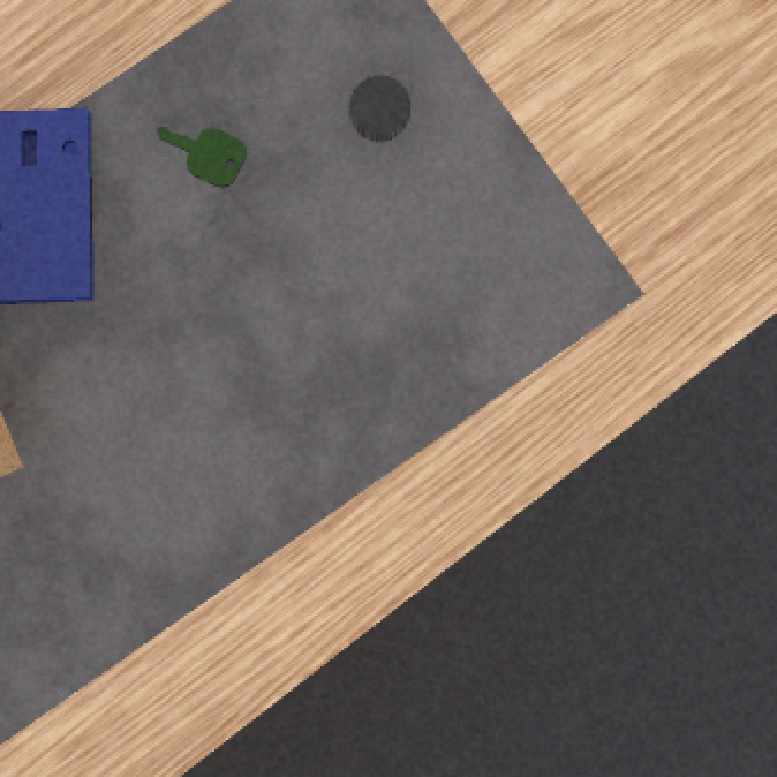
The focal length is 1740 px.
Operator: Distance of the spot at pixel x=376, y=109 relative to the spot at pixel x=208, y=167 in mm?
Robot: 86 millimetres.
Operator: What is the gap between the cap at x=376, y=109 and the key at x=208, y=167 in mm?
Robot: 53 millimetres.
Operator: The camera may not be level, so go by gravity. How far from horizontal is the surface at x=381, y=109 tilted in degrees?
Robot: 0 degrees.
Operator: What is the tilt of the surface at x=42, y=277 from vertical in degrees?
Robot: 90 degrees.
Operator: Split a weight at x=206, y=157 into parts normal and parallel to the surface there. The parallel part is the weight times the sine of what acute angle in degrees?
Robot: 0 degrees.
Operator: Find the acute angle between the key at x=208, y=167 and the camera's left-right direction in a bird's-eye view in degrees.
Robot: 26 degrees.
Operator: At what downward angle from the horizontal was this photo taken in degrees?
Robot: 81 degrees.
